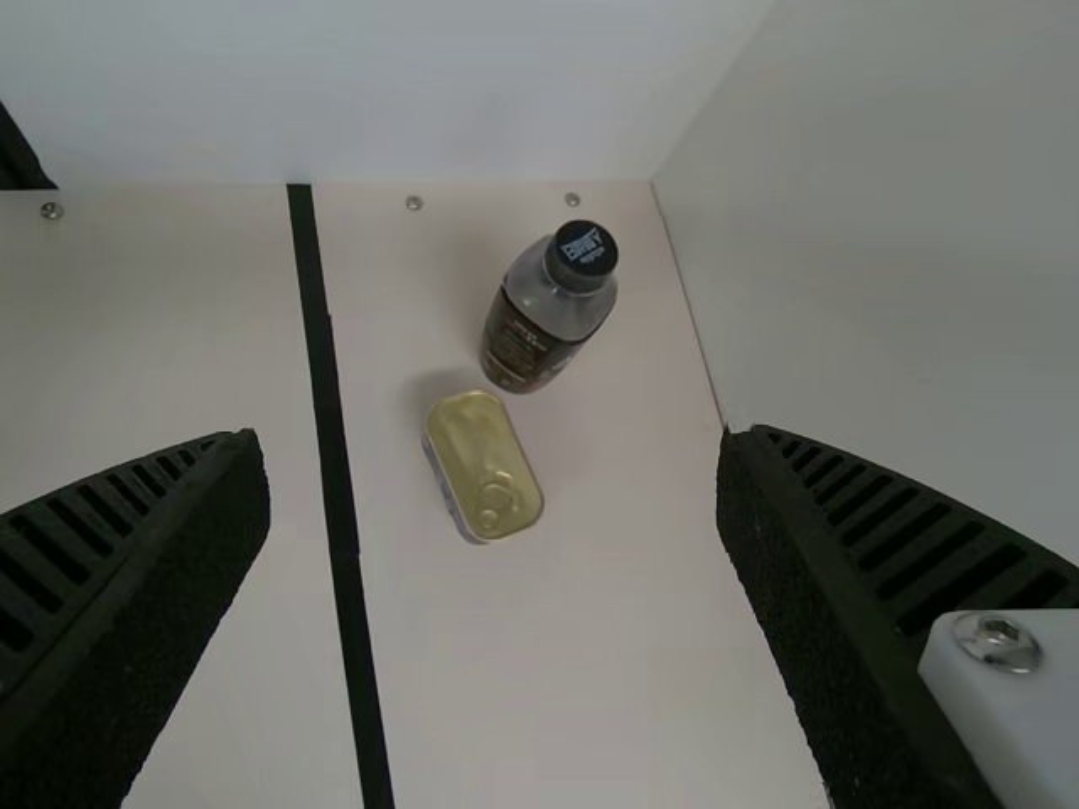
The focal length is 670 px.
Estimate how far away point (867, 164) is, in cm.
38.7
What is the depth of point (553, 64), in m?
0.464
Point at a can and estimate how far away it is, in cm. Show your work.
Location: (474, 450)
Edge pixels: (449, 398), (509, 533)
Span in the image = sqrt((509 - 449)^2 + (533 - 398)^2) = 148 px
Actual span: about 9.9 cm
Depth = focal length * actual span / span in the image = 670 * 9.9 / 148 = 44.8 cm
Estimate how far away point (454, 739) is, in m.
0.423
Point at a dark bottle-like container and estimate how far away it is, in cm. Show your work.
Location: (557, 295)
Edge pixels: (509, 270), (587, 340)
Span in the image = sqrt((587 - 509)^2 + (340 - 270)^2) = 105 px
Actual span: about 6.4 cm
Depth = focal length * actual span / span in the image = 670 * 6.4 / 105 = 40.8 cm
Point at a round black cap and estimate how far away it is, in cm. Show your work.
Location: (582, 245)
Edge pixels: (557, 234), (616, 264)
Span in the image = sqrt((616 - 557)^2 + (264 - 234)^2) = 66 px
Actual span: about 3.7 cm
Depth = focal length * actual span / span in the image = 670 * 3.7 / 66 = 37.6 cm
